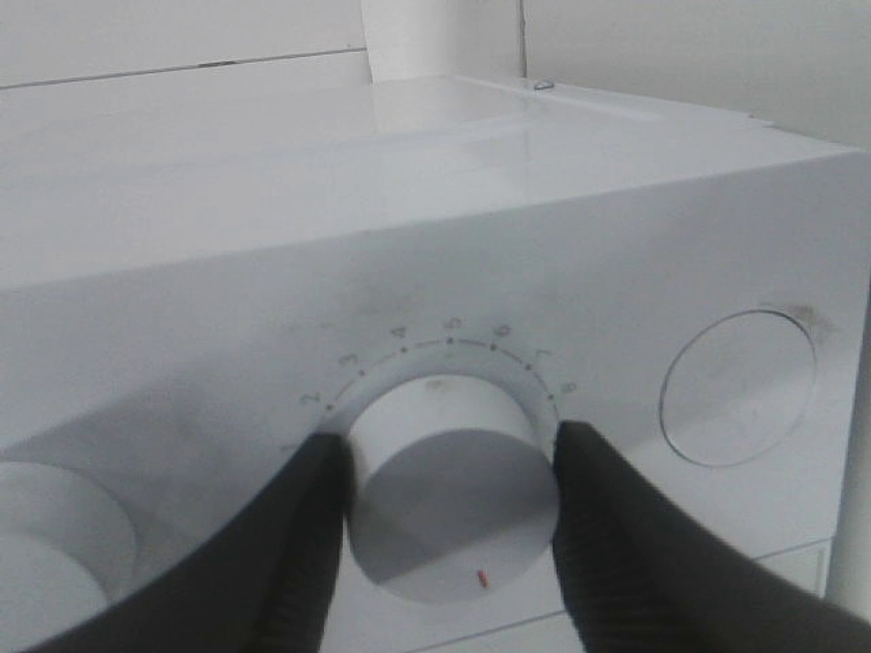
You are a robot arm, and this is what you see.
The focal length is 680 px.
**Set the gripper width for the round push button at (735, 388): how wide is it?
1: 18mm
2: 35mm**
2

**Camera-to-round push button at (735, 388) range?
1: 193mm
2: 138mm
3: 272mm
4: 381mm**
2

